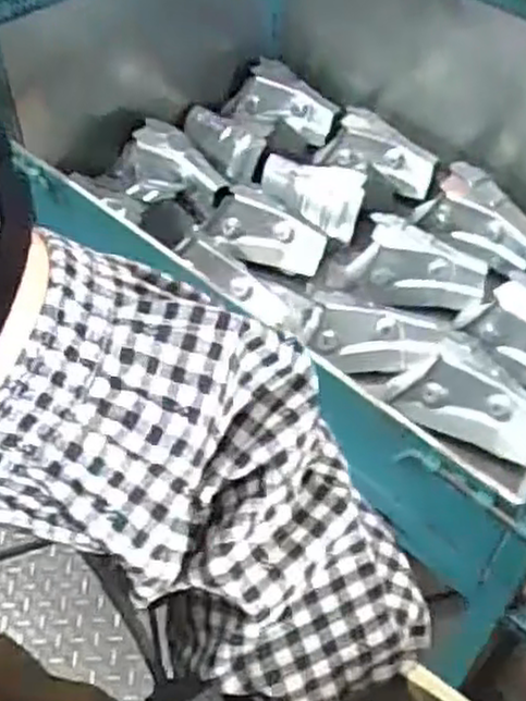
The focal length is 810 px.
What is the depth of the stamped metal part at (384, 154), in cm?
143.8
